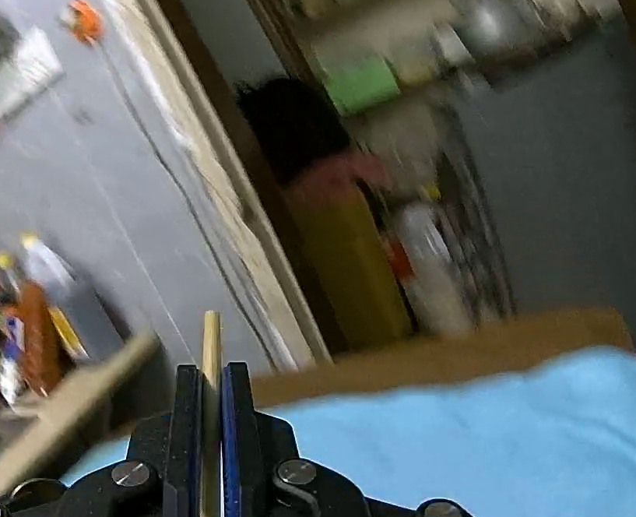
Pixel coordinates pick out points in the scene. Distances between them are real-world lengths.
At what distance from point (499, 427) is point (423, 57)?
1680mm

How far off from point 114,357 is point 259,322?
0.26 m

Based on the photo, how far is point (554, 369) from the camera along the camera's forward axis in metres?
0.30

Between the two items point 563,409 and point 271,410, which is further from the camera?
point 271,410

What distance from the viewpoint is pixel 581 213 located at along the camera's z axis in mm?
921

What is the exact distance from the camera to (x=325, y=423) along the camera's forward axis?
35.4 centimetres

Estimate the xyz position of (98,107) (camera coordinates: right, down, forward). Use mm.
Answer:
(-327, -236, 651)

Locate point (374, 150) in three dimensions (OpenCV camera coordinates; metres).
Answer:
(0.238, -0.430, 1.909)

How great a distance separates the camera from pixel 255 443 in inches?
3.51

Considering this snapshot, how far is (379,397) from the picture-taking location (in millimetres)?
359

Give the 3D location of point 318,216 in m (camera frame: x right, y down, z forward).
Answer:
(0.001, -0.140, 1.590)

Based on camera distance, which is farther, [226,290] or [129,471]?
[226,290]

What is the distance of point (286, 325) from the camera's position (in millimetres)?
743

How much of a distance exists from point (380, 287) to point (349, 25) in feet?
3.39

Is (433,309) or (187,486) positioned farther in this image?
(433,309)

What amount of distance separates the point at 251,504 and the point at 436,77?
181.9cm

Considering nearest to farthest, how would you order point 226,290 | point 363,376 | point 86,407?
1. point 363,376
2. point 86,407
3. point 226,290

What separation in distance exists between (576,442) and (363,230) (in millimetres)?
1364

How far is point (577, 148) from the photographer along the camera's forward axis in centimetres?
87.3

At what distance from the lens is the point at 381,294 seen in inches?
64.55

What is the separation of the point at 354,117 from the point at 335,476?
1.90m

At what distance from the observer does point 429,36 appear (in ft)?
5.66

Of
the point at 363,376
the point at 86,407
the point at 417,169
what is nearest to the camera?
the point at 363,376
